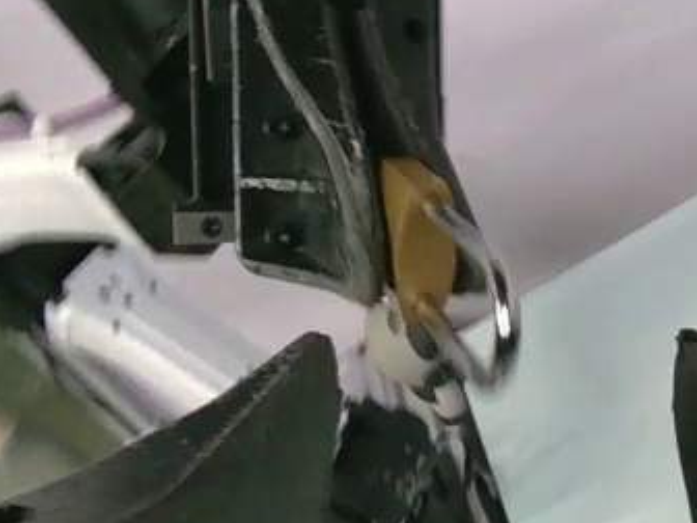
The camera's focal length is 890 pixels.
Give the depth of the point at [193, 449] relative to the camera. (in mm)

The depth is 97 millimetres.

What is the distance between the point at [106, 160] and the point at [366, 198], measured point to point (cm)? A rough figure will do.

They're about 24 centimetres apart.

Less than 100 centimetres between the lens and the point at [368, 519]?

yes

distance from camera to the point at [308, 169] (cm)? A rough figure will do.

It's roughly 24 centimetres from the lens.

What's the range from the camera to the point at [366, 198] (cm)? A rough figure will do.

19 centimetres, roughly.

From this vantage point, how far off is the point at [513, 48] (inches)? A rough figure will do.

I'd say 31 inches.

